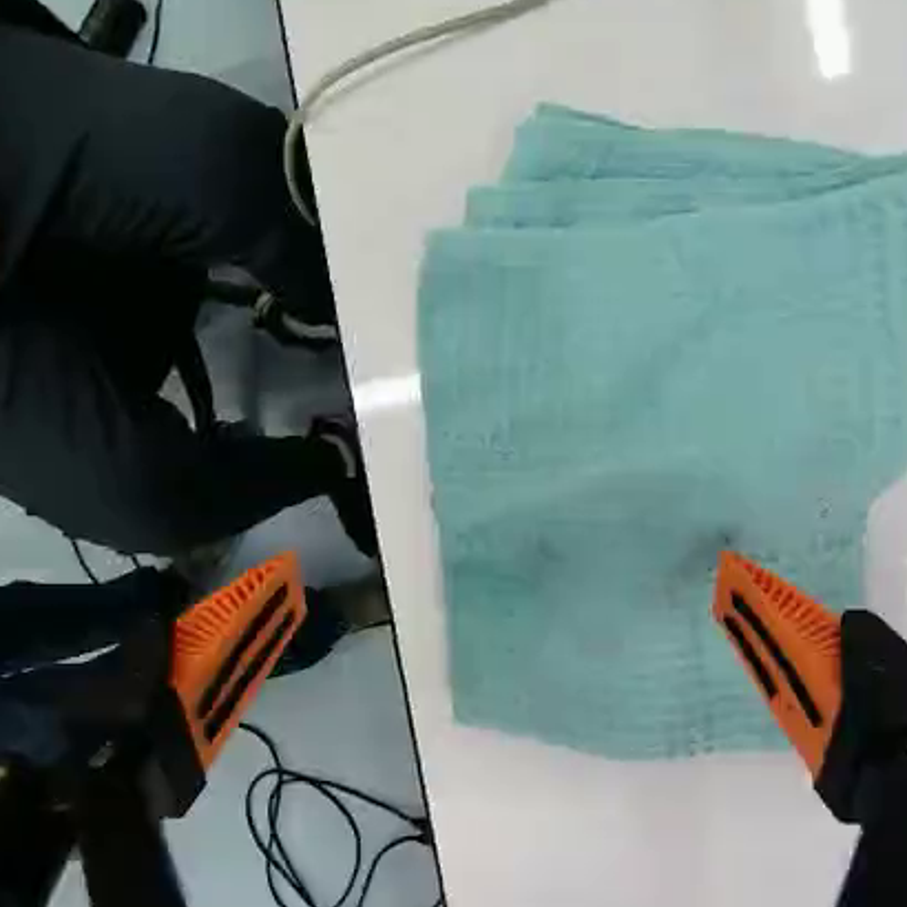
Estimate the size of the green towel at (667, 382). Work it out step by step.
Physical size ≈ 24.7 cm
Endpoints: (619, 757), (700, 132)
Apparent size = √((700 - 619)² + (757 - 132)²) = 630 px
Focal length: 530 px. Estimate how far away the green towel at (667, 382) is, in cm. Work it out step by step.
Depth = focal length × physical size / apparent size = 530 × 24.7 / 630 = 20.8 cm
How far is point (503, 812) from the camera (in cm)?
23.6
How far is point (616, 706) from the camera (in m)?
0.21
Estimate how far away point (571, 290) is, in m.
0.21
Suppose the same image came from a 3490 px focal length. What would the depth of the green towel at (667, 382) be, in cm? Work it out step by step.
Depth = focal length × physical size / apparent size = 3490 × 24.7 / 630 = 136.8 cm
